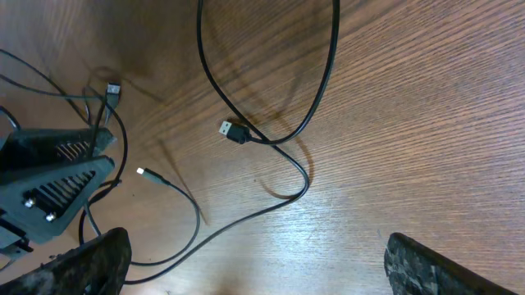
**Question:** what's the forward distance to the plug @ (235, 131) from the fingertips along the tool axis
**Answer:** 14.4 cm

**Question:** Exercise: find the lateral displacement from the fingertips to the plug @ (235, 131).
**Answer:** 2.2 cm left

